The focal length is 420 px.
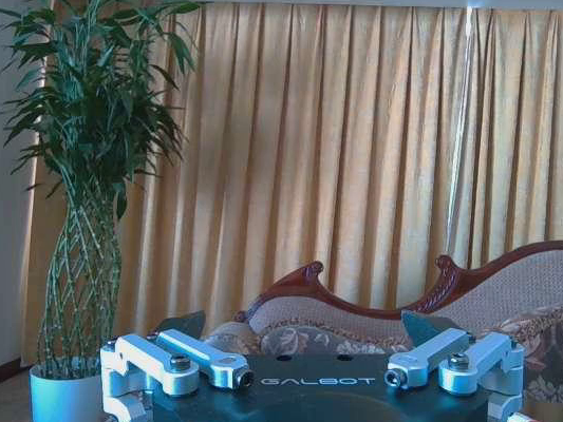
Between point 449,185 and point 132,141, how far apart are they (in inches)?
65.26

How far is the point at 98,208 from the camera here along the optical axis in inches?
71.90

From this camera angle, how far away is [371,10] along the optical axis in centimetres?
240.3

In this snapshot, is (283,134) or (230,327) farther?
(283,134)

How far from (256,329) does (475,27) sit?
2.033 m

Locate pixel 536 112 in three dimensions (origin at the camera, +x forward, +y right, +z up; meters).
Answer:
(2.305, 1.417, 0.549)

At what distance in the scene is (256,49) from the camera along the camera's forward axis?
247.4cm

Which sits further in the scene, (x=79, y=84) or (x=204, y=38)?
(x=204, y=38)

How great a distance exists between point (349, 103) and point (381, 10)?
1.862 ft

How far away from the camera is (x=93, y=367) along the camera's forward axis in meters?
1.797

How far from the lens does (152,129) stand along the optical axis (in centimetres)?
185.6

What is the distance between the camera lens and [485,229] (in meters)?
2.310

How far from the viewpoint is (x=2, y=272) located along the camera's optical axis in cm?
237.9

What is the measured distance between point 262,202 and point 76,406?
136.4 centimetres

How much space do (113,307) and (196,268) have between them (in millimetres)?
648

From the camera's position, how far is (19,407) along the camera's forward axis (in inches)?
82.60

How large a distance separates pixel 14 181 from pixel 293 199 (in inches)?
63.84

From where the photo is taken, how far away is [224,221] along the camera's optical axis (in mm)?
2472

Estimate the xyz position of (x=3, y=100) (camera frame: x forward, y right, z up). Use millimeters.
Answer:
(2300, -1532, 608)

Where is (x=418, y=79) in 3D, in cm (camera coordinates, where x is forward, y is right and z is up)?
(235.5, 77.5, 74.2)
